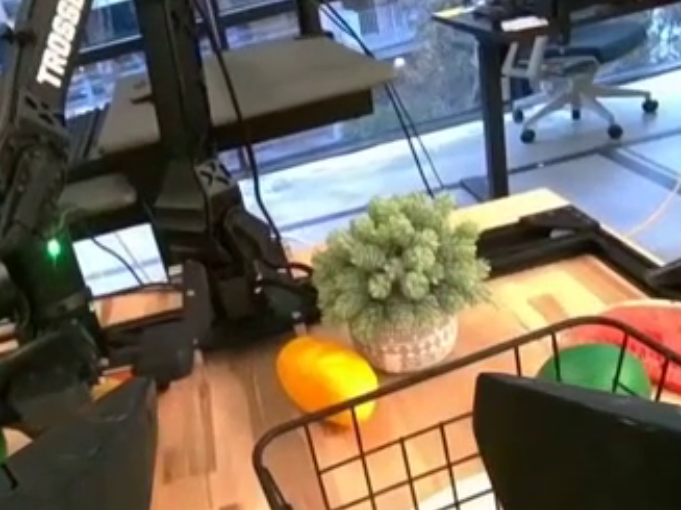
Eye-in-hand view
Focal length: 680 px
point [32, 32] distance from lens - 46cm
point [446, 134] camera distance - 387cm
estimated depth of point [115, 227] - 102cm
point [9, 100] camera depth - 45cm
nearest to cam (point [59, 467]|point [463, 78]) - point [59, 467]
